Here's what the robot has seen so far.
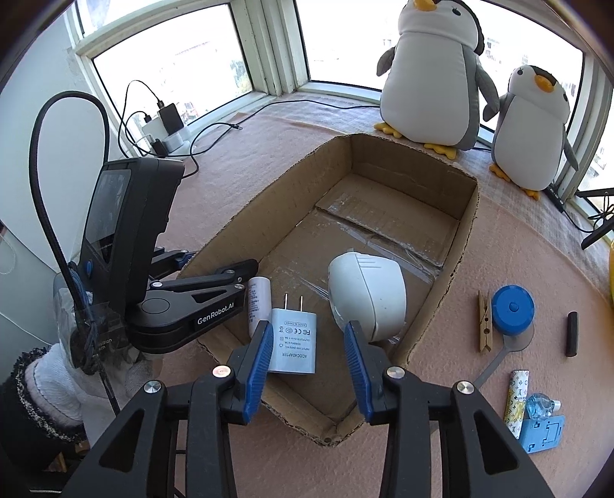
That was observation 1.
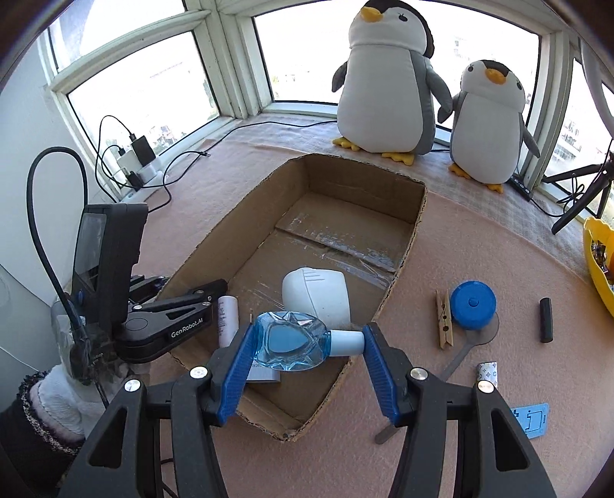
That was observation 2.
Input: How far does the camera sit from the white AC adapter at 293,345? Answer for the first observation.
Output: About 0.165 m.
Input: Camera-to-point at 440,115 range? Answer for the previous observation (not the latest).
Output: 0.262 m or so.
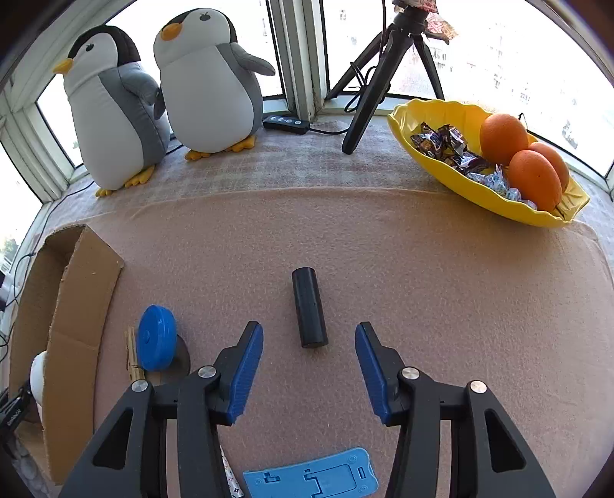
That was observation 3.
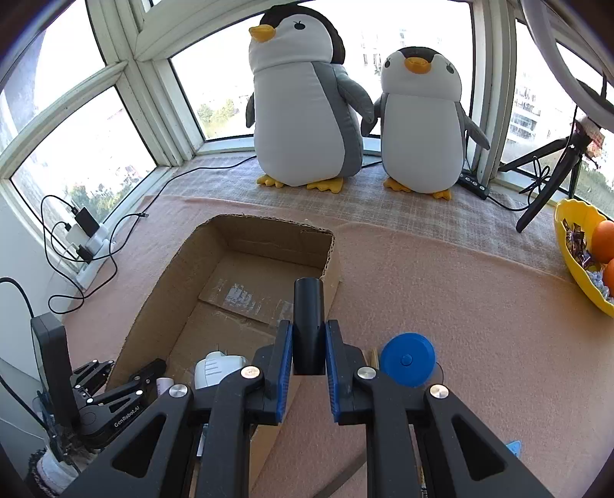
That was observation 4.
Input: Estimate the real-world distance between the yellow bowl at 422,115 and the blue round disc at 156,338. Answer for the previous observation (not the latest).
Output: Estimated: 0.347 m.
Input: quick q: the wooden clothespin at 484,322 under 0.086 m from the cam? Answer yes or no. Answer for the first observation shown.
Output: No
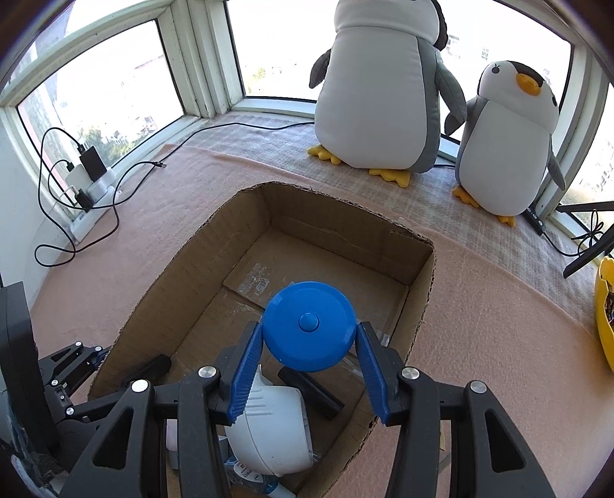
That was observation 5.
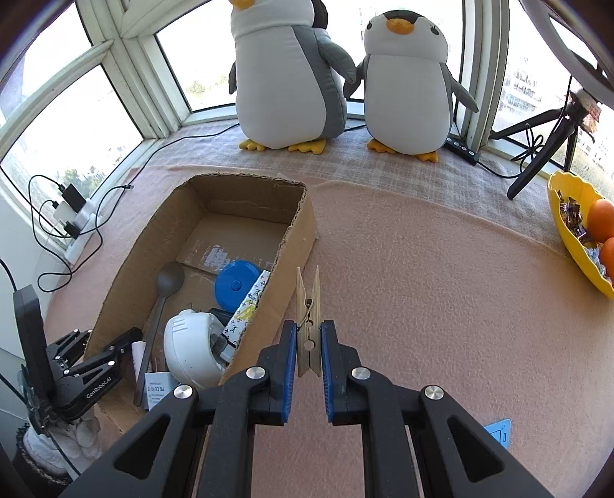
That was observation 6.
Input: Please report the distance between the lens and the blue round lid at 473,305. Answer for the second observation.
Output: Estimated at 0.182 m.
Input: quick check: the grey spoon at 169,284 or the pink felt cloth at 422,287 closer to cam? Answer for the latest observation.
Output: That's the pink felt cloth.
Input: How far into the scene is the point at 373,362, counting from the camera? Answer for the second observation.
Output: Approximately 0.095 m.
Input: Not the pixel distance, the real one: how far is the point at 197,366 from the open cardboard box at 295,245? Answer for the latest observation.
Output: approx 0.116 m
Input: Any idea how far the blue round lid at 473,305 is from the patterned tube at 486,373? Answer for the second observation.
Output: Just about 0.068 m.
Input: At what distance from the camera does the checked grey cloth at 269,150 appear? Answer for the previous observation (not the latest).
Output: The checked grey cloth at 269,150 sits about 0.346 m away.
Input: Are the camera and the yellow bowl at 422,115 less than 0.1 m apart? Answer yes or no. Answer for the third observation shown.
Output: No
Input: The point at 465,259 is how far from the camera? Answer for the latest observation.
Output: Approximately 0.202 m.
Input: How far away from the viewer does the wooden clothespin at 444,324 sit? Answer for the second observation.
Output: It's roughly 0.187 m from the lens.
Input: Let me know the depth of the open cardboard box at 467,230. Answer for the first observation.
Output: Roughly 0.163 m from the viewpoint.
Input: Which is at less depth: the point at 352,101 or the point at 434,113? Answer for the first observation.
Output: The point at 434,113 is the nearer one.
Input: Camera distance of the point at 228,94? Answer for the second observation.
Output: The camera is 0.501 m from the point at 228,94.
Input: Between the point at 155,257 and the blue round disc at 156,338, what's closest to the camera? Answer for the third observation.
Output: The blue round disc at 156,338 is in front.
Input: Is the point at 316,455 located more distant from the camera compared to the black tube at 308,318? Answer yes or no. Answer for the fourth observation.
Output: Yes
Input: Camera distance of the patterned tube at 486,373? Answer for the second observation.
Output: 0.152 m from the camera.
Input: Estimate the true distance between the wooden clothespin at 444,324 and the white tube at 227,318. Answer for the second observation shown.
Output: Best guess: 0.199 m.
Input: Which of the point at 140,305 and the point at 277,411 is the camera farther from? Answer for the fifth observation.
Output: The point at 140,305, by depth.
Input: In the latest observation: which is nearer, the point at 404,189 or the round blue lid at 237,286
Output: The round blue lid at 237,286 is the nearer one.
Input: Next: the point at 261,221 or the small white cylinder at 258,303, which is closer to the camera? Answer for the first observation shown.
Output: The small white cylinder at 258,303, I think.
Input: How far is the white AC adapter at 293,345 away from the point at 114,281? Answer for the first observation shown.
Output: ~0.124 m
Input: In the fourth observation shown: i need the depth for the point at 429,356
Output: That's 0.164 m.
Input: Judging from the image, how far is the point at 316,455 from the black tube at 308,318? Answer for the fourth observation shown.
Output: roughly 0.142 m
